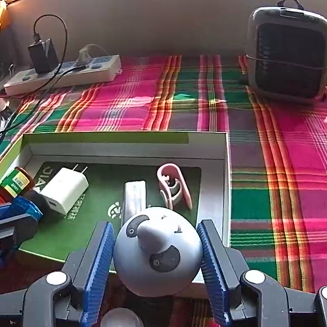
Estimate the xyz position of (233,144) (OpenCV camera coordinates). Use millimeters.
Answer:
(78, -21, 286)

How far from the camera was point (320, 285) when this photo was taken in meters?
0.157

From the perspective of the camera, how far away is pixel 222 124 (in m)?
0.317

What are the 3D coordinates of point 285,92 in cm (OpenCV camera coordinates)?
(16.8, -9.7, 32.4)

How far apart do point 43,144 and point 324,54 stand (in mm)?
372

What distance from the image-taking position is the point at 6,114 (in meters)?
0.388

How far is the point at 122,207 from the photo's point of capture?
0.231m

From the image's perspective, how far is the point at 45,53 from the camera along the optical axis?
44.1 cm

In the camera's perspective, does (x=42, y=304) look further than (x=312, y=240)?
No

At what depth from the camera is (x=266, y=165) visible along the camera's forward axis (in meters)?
0.256

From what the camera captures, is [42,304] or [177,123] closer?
[42,304]

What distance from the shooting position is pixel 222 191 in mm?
235

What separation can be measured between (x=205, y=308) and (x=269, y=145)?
19.1 centimetres

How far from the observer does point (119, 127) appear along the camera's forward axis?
0.332 m

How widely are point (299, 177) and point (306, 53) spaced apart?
166 millimetres

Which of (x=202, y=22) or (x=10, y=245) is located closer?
(x=10, y=245)

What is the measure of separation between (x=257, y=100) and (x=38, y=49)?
1.339ft
